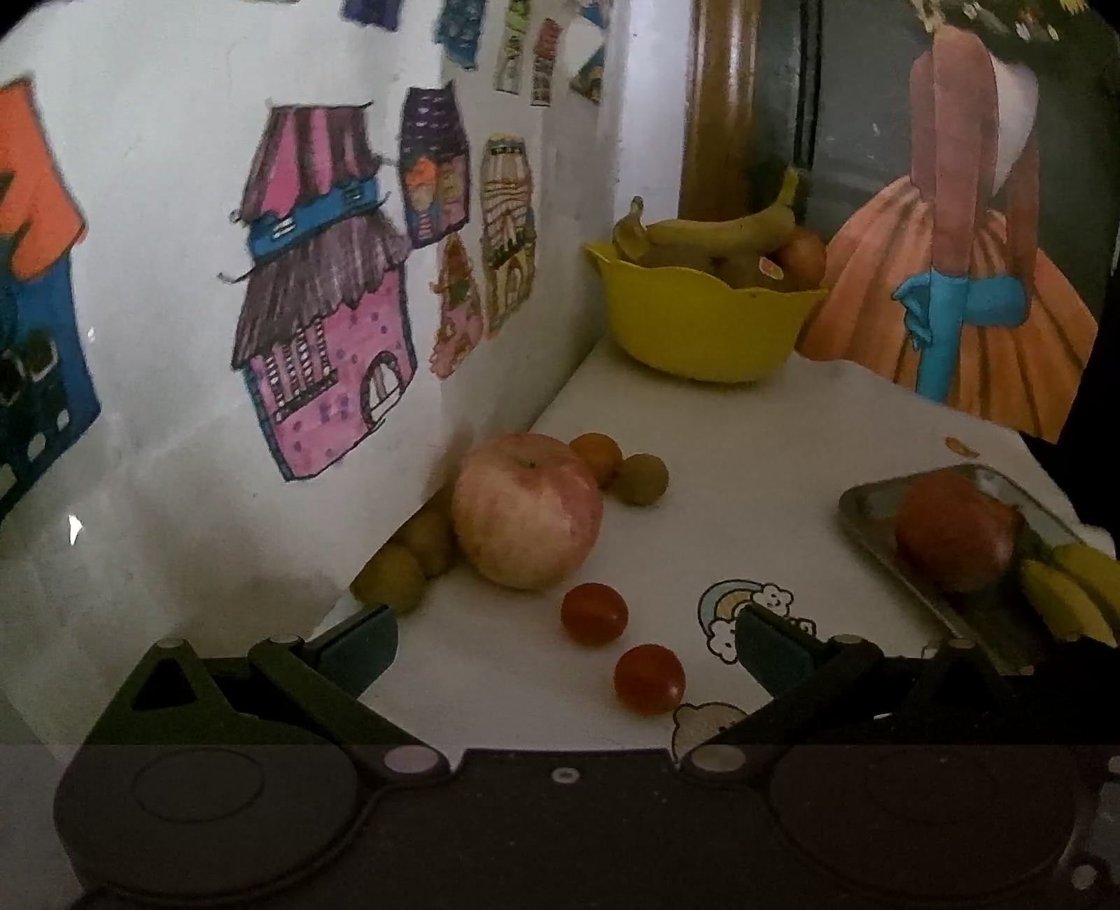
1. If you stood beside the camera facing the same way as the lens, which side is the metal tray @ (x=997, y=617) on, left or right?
Right.
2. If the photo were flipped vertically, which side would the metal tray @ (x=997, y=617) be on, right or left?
Right.
